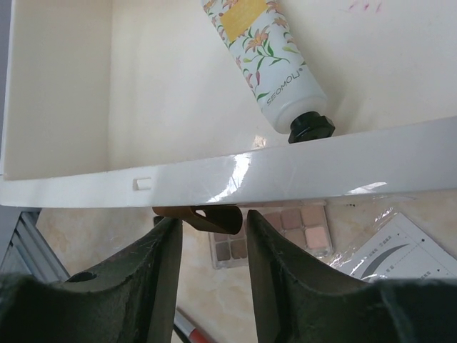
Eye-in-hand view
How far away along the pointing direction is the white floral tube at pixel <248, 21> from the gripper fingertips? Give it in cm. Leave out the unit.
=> 6.6
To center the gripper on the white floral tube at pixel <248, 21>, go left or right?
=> right
